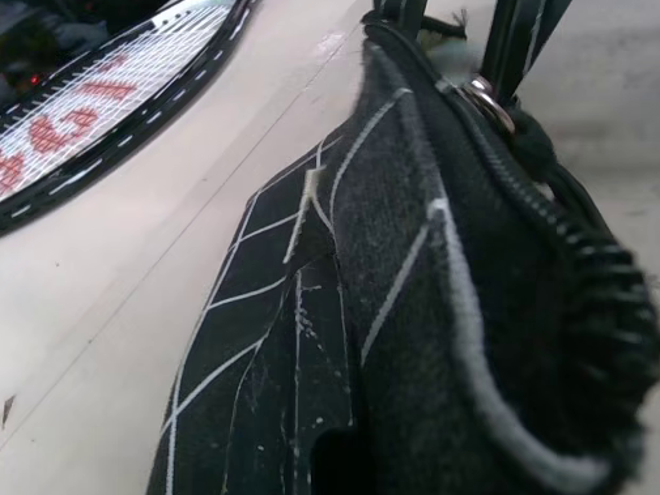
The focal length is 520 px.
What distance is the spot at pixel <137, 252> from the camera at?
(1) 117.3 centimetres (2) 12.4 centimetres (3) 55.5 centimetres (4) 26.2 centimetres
4
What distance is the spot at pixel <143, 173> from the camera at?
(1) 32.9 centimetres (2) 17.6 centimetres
1
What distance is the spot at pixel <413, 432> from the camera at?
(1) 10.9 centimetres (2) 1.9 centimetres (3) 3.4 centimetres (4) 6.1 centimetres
4
